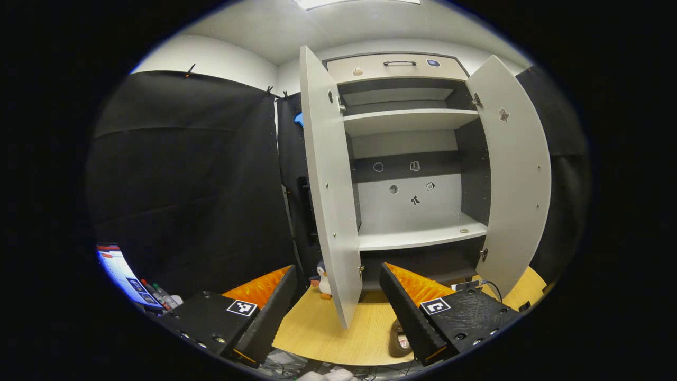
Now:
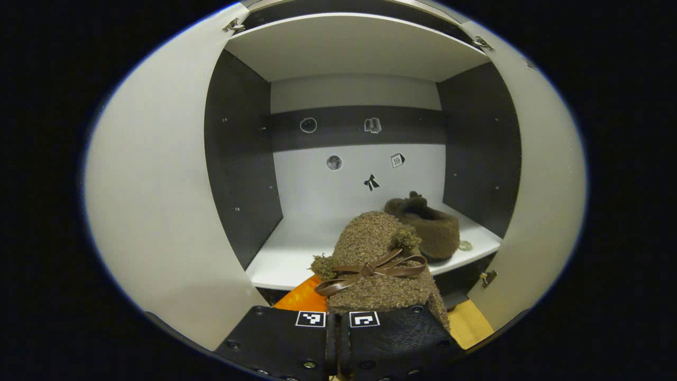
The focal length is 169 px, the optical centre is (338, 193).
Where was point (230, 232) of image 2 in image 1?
hidden
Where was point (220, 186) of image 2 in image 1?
hidden
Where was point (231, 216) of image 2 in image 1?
hidden
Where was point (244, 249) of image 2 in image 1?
hidden
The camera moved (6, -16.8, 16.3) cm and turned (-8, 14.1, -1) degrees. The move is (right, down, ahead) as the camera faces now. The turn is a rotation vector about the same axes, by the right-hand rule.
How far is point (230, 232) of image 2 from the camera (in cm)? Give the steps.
In image 1: hidden, so can't triangulate
Estimated depth: about 20.6 cm
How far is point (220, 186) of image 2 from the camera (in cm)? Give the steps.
In image 1: hidden, so can't triangulate
Estimated depth: about 19.4 cm
